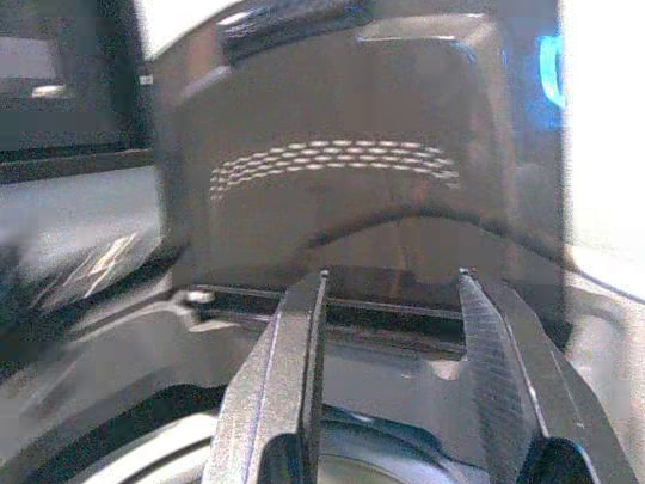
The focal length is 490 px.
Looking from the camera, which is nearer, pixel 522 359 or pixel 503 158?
pixel 522 359

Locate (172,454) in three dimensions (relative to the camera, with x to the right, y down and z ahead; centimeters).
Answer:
(-14.4, 20.5, 48.0)

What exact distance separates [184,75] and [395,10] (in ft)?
0.791

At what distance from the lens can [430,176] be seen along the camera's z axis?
37.1 centimetres

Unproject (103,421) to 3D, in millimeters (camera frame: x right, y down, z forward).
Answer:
(-206, 169, 471)

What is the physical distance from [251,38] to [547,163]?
272 millimetres

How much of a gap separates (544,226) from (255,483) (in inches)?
13.15

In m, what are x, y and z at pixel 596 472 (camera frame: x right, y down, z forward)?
(0.035, 0.030, 0.062)

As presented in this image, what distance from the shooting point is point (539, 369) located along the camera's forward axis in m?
0.074

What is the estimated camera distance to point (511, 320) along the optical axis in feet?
0.275

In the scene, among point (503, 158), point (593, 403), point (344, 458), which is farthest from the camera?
point (344, 458)

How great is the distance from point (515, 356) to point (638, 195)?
0.450 meters

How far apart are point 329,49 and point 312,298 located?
1.127ft

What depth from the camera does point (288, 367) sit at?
77 millimetres

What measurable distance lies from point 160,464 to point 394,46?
43.1 cm

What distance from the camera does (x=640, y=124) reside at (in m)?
0.429

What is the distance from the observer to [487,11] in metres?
0.311

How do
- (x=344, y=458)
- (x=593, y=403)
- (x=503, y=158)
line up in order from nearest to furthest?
(x=593, y=403), (x=503, y=158), (x=344, y=458)

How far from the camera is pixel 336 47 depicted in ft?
1.269

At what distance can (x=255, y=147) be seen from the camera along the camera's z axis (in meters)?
0.468

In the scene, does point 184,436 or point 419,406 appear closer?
point 419,406

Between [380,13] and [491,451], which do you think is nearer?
[491,451]

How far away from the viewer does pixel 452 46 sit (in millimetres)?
326
